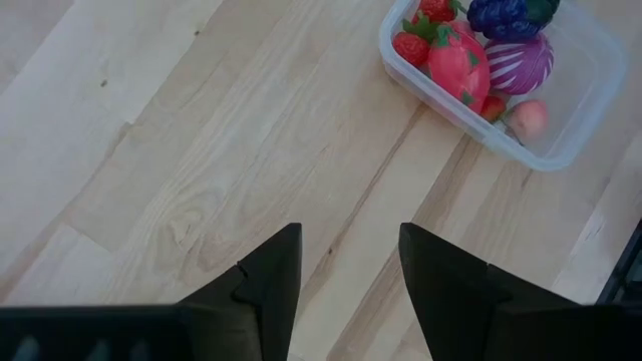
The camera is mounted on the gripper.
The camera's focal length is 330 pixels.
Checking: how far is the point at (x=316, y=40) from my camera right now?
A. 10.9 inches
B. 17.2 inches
A. 10.9 inches
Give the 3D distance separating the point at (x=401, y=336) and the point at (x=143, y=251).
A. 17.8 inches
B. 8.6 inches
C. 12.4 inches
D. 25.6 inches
B. 8.6 inches
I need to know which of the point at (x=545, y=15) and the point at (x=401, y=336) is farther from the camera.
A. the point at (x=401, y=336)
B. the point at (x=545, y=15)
A. the point at (x=401, y=336)
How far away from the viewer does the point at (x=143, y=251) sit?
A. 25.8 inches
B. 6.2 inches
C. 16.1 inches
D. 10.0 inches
D. 10.0 inches
